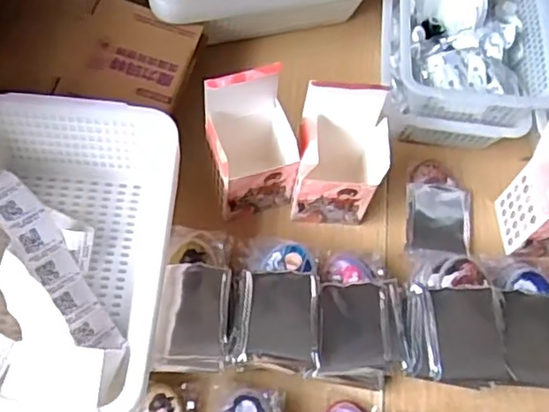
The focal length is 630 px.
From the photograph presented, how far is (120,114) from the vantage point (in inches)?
27.91

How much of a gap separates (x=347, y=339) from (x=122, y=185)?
12.76 inches

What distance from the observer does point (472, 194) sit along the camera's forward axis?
2.866 ft

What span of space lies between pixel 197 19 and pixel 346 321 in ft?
1.409

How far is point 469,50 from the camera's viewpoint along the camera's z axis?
80.7cm

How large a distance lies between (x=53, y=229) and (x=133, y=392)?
8.27 inches

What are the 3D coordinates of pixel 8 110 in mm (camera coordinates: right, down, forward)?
(-306, -111, 705)

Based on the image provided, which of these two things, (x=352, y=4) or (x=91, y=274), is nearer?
(x=91, y=274)

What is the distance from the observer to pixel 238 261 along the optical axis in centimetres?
76.9

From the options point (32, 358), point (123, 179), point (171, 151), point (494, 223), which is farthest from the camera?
point (494, 223)

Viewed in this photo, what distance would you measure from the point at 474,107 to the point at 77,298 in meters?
0.527

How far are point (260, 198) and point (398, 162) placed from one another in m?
0.216

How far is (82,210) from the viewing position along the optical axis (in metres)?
0.743

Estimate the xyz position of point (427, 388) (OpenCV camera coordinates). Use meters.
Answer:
(0.180, 0.215, 0.750)

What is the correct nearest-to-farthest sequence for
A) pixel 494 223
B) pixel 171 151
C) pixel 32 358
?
pixel 32 358, pixel 171 151, pixel 494 223

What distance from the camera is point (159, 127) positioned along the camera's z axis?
69.8 cm

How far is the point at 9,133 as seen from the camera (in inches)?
28.49

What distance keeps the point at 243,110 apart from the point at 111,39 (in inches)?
7.85

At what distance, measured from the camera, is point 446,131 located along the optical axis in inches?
32.51

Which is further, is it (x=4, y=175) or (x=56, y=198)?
(x=56, y=198)

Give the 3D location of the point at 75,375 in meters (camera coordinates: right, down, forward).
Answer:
(-0.202, 0.172, 0.625)

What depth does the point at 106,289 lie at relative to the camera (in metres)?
0.710

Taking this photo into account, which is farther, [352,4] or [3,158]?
[352,4]
